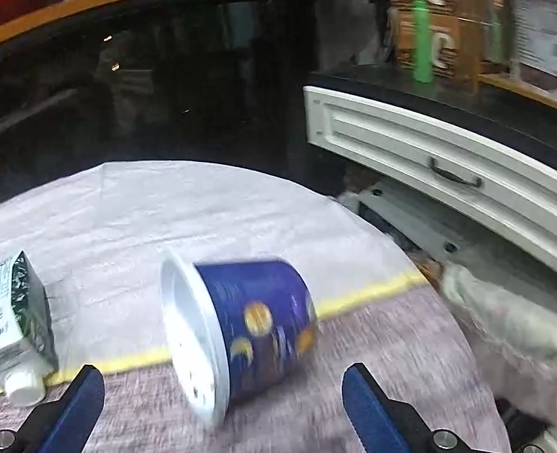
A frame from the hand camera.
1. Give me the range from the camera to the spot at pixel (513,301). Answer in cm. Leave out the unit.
51.0
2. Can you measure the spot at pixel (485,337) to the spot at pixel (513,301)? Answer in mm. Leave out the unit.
84
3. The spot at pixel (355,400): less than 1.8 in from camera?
No.
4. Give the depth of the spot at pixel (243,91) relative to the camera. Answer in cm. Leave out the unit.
130.5
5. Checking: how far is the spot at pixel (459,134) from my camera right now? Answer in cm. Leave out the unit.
50.5
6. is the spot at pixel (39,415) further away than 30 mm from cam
Yes.
